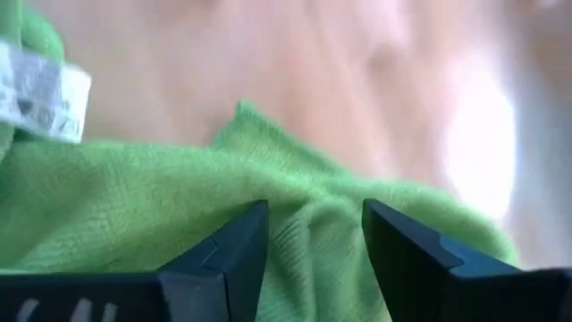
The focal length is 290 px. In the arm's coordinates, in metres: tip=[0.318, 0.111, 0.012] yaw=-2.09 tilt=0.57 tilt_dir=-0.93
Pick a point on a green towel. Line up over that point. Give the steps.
Green towel: pixel (110, 205)
Where the gripper would land: (311, 211)
Error right in the picture ≈ -0.071 m
Error up in the picture ≈ 0.002 m
Picture right, in the arm's axes = (cos(yaw), sin(yaw)) = (cos(-2.09), sin(-2.09)) = (-0.496, -0.868)
Picture up, in the arm's axes = (-sin(yaw), cos(yaw)) = (0.868, -0.496)
Move = error right × picture right + error up × picture up = -0.071 × (-0.496, -0.868) + 0.002 × (0.868, -0.496) = (0.037, 0.061) m
Goal = tip + move = (0.318, 0.111) + (0.037, 0.061) = (0.355, 0.172) m
Distance to move = √(0.037² + 0.061²) = 0.071 m
Lined up before the move (within 0.02 m)? 0.071 ≥ 0.02, so no
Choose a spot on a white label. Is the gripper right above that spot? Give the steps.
White label: pixel (45, 85)
Where the gripper would land: (311, 211)
Error right in the picture ≈ -0.095 m
Error up in the picture ≈ 0.041 m
Picture right, in the arm's axes = (cos(yaw), sin(yaw)) = (cos(-2.09), sin(-2.09)) = (-0.496, -0.868)
Picture up, in the arm's axes = (-sin(yaw), cos(yaw)) = (0.868, -0.496)
Move = error right × picture right + error up × picture up = -0.095 × (-0.496, -0.868) + 0.041 × (0.868, -0.496) = (0.083, 0.062) m
Goal = tip + move = (0.318, 0.111) + (0.083, 0.062) = (0.401, 0.173) m
Distance to move = √(0.083² + 0.062²) = 0.104 m
Lined up (within 0.02 m)? 0.104 ≥ 0.02, so no
